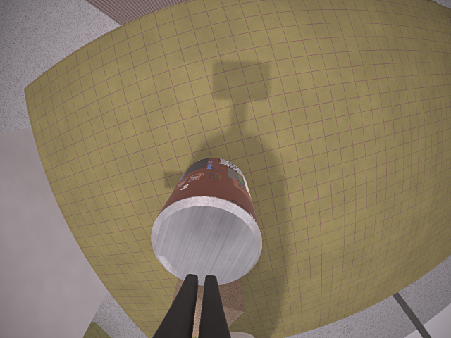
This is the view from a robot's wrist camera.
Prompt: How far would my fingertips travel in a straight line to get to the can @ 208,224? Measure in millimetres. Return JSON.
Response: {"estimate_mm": 33}

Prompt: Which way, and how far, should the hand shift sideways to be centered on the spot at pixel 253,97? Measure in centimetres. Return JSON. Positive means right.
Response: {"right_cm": 4}

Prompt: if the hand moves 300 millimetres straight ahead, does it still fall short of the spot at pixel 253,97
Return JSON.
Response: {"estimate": false}

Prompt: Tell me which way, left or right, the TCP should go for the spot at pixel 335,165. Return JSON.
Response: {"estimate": "right"}

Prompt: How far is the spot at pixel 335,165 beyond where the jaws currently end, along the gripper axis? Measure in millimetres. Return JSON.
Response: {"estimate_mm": 133}

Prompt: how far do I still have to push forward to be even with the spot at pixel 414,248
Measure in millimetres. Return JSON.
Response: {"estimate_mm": 133}

